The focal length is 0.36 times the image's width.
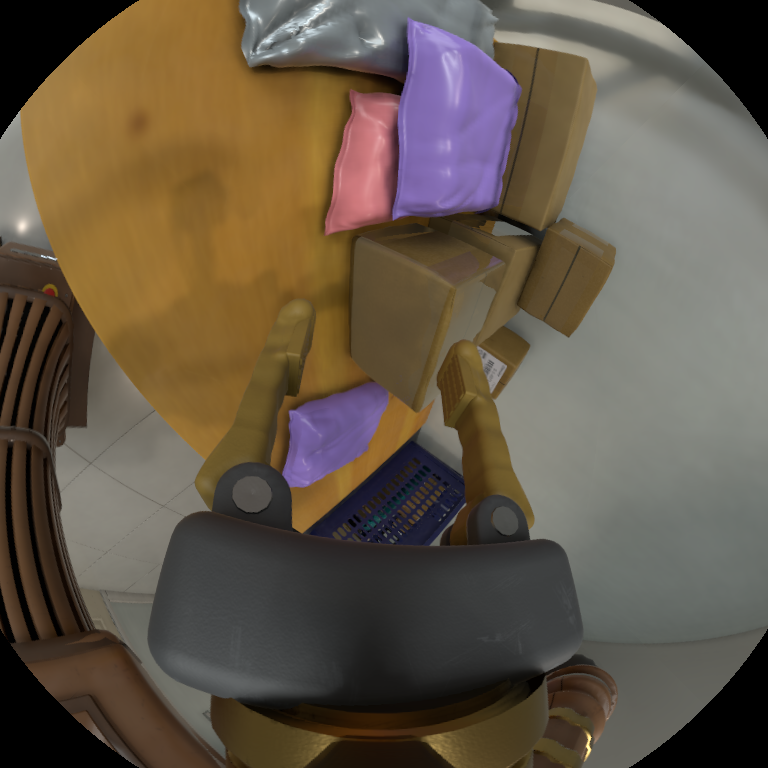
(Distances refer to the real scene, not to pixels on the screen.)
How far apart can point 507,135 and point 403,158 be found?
0.114m

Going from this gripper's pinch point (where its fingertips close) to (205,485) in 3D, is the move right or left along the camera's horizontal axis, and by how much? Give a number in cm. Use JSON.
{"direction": "left", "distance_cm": 4.0}

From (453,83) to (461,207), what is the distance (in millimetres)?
100

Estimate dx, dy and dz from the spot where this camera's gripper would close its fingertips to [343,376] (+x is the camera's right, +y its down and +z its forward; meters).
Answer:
(-0.048, 0.010, 0.201)

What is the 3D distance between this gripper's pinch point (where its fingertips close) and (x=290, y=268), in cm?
10.7

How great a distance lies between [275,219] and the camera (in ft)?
0.483

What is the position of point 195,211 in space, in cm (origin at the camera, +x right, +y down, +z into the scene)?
(-10.4, -9.5, 10.5)

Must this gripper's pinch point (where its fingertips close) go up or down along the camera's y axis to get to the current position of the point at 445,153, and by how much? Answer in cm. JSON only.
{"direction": "up", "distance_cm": 12.8}

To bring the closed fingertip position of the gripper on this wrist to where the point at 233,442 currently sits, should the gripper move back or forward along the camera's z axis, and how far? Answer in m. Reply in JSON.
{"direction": "back", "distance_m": 0.072}

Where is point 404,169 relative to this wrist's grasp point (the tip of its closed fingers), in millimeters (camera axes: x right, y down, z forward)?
(15, -123, 9)

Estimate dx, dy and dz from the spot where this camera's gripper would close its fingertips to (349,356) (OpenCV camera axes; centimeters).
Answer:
(-3.9, -1.3, 18.4)

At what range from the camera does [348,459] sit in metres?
0.411

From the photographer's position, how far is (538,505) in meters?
0.692

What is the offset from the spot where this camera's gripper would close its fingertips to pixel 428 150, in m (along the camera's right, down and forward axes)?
(0.030, -0.129, -0.006)

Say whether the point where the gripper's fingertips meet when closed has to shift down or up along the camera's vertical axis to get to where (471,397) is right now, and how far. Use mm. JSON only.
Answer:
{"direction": "down", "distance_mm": 25}

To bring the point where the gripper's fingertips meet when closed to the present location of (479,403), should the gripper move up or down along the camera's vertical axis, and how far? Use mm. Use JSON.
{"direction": "down", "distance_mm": 27}

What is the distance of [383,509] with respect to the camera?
775mm

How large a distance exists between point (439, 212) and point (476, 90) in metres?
0.100

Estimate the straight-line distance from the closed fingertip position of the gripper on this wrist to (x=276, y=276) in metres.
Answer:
0.106

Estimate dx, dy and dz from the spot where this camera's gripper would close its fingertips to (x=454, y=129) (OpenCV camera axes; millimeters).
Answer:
(46, -140, -19)
